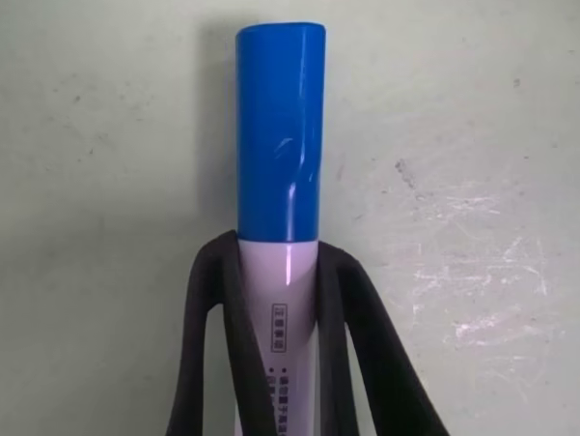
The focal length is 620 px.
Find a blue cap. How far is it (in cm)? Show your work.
Position in the image: (281, 48)
Edges: (280, 23), (280, 242)
Apparent span = 242 - 23 = 219 px
Real span ≈ 4.6 cm
Depth = focal length * real span / apparent span = 620 * 4.6 / 219 = 13.0 cm
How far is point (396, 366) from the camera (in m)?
0.12
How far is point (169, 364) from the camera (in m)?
0.14
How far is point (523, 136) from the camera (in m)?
0.13
